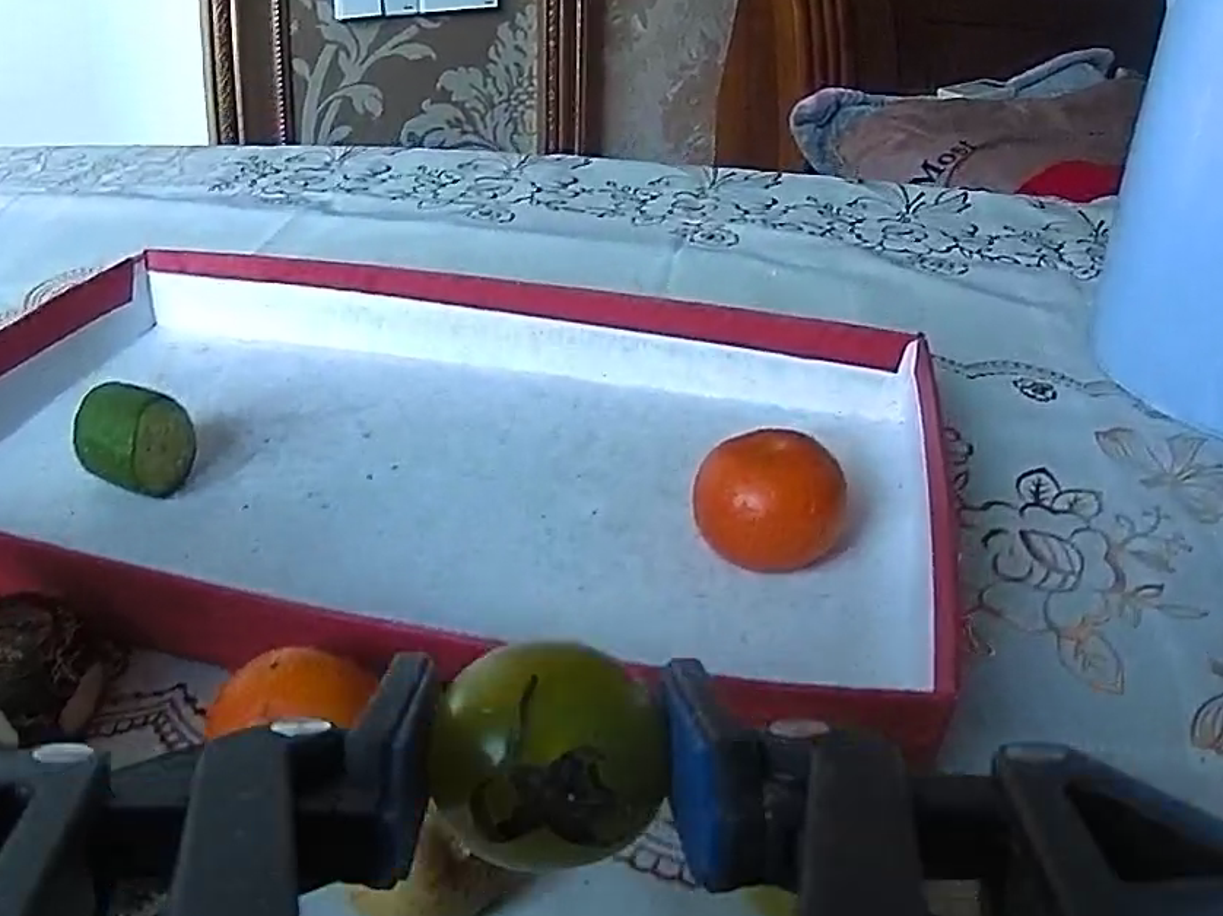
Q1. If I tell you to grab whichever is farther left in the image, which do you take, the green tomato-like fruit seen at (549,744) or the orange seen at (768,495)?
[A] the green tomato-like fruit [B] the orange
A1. [A] the green tomato-like fruit

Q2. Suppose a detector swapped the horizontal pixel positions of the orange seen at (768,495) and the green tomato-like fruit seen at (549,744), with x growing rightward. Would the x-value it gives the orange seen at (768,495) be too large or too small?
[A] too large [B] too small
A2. [B] too small

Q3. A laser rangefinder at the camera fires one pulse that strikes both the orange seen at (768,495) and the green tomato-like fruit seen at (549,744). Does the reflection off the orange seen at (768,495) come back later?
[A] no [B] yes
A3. [B] yes

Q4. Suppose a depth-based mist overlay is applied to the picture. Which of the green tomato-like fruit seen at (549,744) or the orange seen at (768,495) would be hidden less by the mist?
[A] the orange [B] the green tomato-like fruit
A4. [B] the green tomato-like fruit

